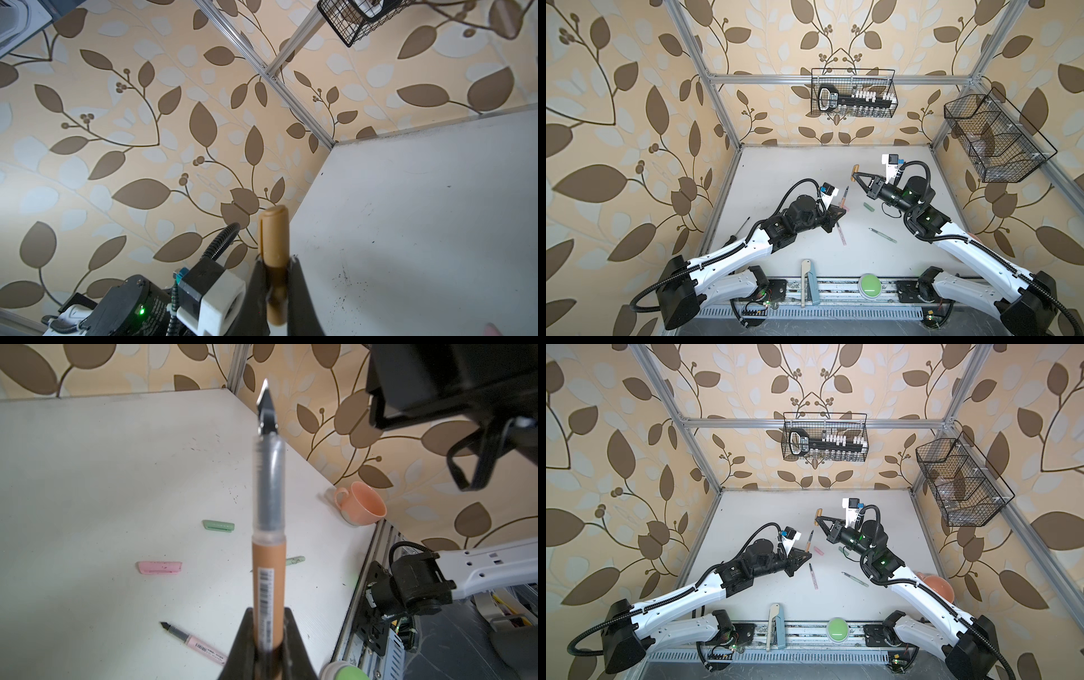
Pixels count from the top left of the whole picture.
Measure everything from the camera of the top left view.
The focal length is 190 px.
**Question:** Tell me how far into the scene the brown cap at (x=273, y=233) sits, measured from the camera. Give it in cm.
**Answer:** 8.2 cm

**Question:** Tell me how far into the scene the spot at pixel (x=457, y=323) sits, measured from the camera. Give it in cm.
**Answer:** 26.9 cm

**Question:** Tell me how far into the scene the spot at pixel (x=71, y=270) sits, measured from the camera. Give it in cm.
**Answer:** 54.2 cm

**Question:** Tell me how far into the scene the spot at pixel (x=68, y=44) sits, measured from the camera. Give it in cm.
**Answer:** 55.2 cm

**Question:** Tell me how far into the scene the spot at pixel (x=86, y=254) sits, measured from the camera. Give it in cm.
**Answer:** 55.5 cm

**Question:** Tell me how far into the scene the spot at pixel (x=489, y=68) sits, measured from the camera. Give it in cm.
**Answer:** 38.4 cm

